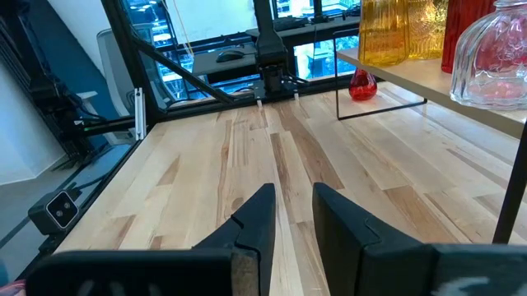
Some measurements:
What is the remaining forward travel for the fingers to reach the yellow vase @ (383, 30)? approximately 279 mm
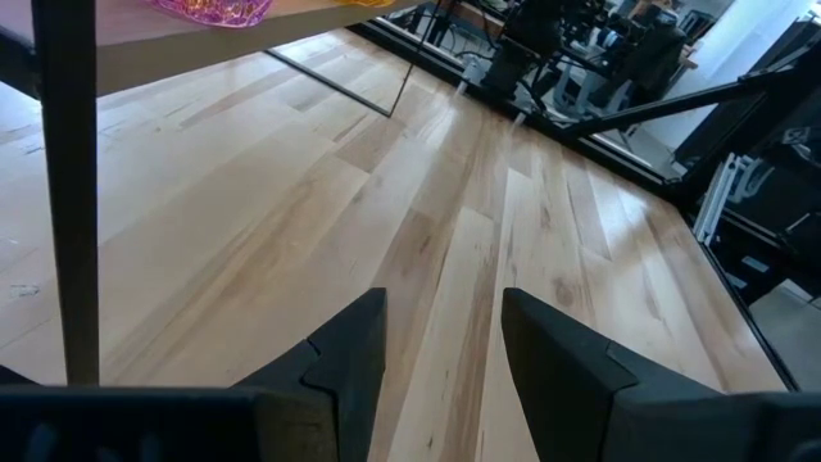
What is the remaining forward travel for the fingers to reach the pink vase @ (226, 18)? approximately 33 mm
